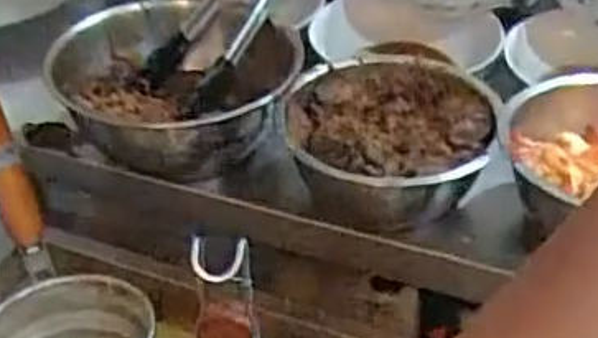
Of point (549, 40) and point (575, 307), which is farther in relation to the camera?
point (549, 40)

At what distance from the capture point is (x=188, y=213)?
75.1 cm

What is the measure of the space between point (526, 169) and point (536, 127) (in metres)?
0.09

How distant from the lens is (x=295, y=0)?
2.985ft

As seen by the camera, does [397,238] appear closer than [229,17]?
Yes

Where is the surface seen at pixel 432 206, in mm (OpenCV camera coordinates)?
(96, 27, 663)

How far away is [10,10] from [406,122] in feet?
1.26

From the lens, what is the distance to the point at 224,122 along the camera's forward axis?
2.202 ft

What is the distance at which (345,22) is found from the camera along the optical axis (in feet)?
2.88

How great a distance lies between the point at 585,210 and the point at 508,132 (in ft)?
1.16

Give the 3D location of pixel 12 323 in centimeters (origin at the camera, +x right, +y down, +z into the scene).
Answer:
(-21.9, 11.8, 69.2)

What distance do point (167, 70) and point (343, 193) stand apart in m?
0.23

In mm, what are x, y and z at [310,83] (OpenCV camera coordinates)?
(9, -69, 735)

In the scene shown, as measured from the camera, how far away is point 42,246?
0.73m

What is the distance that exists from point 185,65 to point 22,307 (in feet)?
0.86

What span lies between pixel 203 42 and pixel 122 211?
0.17 meters

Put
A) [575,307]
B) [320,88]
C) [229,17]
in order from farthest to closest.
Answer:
[229,17] → [320,88] → [575,307]

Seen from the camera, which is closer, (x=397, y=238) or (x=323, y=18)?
(x=397, y=238)

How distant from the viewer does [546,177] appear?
63.7 centimetres

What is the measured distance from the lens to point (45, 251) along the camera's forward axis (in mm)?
731

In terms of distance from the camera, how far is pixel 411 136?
698 millimetres

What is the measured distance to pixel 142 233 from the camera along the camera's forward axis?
0.76 metres

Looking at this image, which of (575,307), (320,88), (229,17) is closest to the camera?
(575,307)
